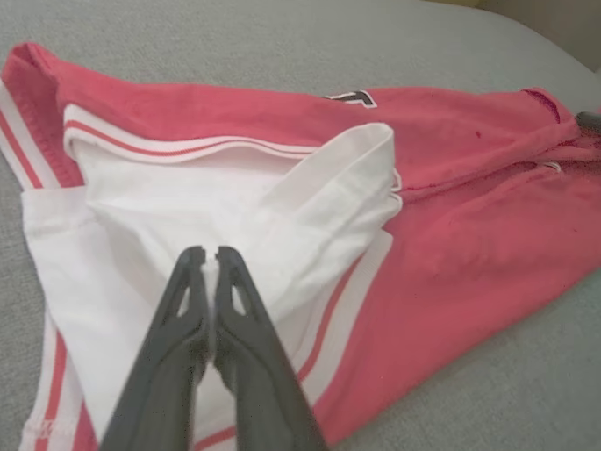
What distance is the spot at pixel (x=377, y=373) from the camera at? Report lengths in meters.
0.181 m
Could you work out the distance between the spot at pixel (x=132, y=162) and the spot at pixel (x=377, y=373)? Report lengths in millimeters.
126 mm
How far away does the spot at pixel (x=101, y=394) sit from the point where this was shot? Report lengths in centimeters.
12.5 cm
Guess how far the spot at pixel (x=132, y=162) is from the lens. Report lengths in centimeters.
15.7 cm
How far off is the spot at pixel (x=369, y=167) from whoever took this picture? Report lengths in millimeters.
172 mm
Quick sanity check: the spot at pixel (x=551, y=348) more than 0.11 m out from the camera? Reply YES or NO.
YES
